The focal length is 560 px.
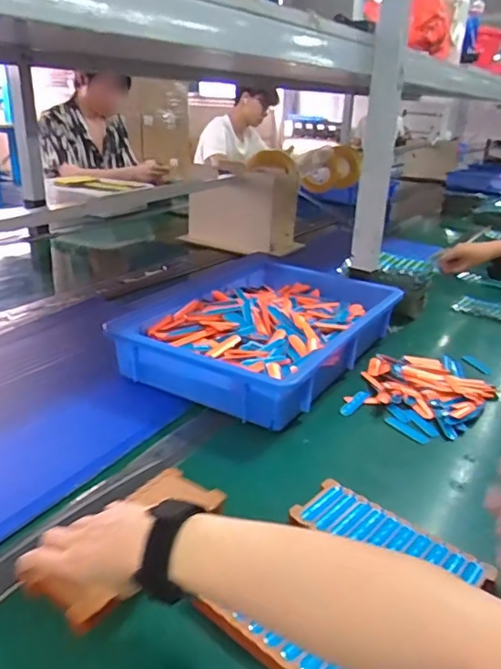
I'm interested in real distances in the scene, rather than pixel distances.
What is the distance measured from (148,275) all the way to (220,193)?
1.197 ft

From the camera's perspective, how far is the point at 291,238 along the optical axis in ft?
5.088

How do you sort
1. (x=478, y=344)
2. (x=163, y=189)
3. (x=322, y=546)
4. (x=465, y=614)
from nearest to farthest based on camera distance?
1. (x=465, y=614)
2. (x=322, y=546)
3. (x=478, y=344)
4. (x=163, y=189)

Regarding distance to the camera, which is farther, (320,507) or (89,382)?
(89,382)

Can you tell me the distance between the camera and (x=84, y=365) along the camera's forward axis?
827mm

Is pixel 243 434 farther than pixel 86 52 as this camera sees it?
No

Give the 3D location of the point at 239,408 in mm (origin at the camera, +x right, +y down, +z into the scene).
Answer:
(-14, 90, 677)

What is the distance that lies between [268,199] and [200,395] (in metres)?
0.799

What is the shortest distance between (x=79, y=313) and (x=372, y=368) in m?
0.513

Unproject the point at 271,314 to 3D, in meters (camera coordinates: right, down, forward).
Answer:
(0.032, -0.029, 0.838)

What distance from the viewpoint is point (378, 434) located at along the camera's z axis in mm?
698

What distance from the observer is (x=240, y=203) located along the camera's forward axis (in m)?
1.431

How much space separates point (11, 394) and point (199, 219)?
872 mm

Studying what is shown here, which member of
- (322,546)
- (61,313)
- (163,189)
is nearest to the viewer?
(322,546)

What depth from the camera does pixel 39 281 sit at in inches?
60.31

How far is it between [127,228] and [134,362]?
1.526 meters

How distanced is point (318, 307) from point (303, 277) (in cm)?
13.8

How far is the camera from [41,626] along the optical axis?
41.3 cm

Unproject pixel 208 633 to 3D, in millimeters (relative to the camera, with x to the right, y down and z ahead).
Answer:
(-31, 219, 409)

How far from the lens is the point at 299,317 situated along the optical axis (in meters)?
0.860

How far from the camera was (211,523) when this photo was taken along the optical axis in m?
0.333

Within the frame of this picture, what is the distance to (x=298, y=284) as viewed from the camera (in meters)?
1.055

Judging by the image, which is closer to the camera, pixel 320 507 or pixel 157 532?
pixel 157 532
